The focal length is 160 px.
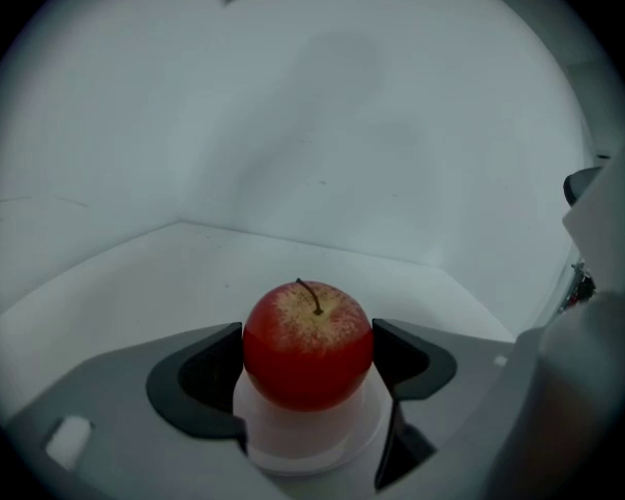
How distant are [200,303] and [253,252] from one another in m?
0.158

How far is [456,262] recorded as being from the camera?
0.397 m

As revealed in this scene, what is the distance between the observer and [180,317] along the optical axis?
0.448 feet

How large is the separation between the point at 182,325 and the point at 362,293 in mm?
253

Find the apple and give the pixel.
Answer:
(307,339)

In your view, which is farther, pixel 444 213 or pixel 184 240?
pixel 444 213

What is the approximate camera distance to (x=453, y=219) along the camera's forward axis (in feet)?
1.158

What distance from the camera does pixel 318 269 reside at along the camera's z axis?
29.6 cm

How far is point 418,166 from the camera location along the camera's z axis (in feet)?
1.034

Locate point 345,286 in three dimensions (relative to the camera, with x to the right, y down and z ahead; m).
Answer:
(0.056, 0.062, 0.261)

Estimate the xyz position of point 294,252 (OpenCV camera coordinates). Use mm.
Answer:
(-40, 5, 344)

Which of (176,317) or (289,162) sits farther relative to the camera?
(289,162)

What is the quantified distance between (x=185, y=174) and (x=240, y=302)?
0.412m

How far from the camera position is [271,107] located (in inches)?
11.10

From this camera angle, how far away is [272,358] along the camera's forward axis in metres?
0.069

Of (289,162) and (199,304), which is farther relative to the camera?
(289,162)

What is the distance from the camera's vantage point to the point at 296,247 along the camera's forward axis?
1.195 ft

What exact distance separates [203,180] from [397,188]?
1.645ft
